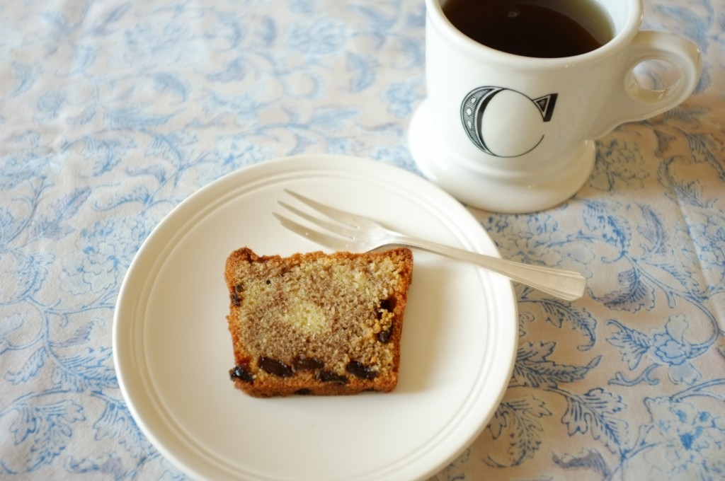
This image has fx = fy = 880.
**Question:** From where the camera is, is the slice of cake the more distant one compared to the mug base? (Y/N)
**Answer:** N

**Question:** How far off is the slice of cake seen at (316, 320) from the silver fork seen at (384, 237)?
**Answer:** about 0.055m

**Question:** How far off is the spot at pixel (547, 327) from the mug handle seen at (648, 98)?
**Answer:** about 0.113m

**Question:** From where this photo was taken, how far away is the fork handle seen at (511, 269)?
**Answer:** about 0.378m

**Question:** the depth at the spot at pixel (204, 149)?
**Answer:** about 0.455m

